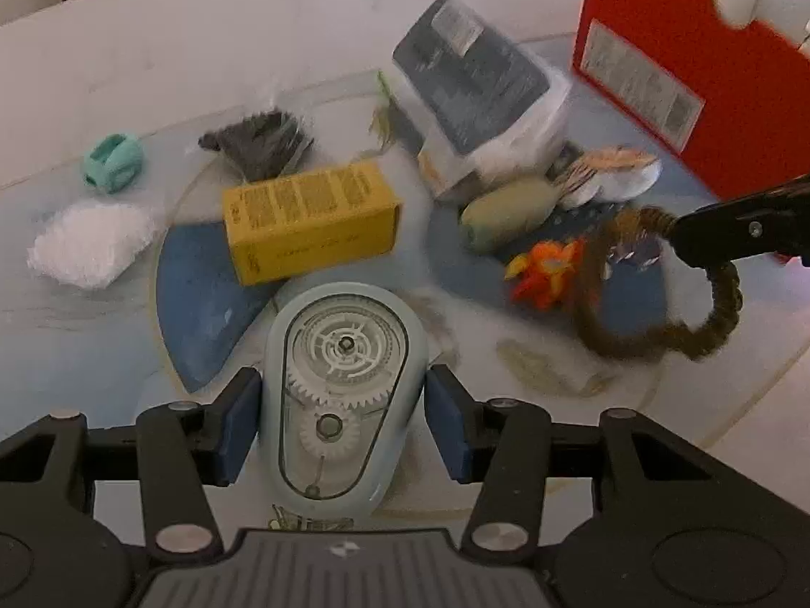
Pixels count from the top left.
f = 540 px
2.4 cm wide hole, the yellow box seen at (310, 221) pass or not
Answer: Nope
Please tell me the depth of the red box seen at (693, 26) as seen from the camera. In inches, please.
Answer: 9.2 in.
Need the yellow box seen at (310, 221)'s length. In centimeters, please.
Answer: It's about 7.2 cm long.
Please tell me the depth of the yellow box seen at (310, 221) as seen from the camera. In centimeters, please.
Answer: 21.7 cm.
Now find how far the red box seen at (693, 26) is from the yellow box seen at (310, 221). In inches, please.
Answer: Close to 9.4 in.
